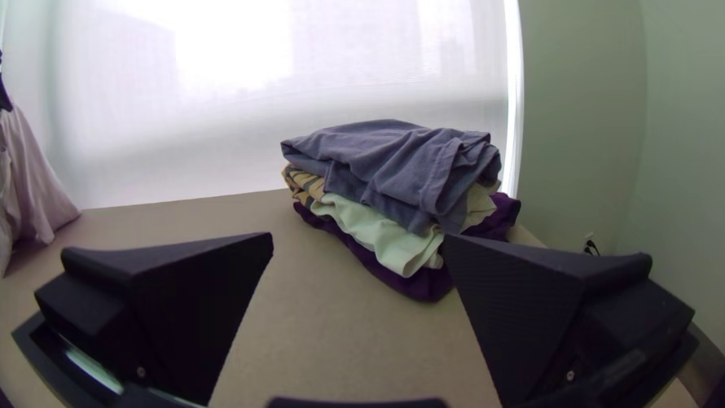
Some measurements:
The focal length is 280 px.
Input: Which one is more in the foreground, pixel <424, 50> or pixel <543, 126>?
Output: Pixel <424, 50>
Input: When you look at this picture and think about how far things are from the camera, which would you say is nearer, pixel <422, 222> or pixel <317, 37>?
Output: Pixel <422, 222>
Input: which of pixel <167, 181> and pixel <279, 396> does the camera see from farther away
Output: Pixel <167, 181>
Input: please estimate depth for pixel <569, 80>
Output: 62.3cm
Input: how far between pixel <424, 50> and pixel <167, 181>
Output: 69.8cm
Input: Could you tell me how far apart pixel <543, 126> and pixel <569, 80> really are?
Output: 18.8cm
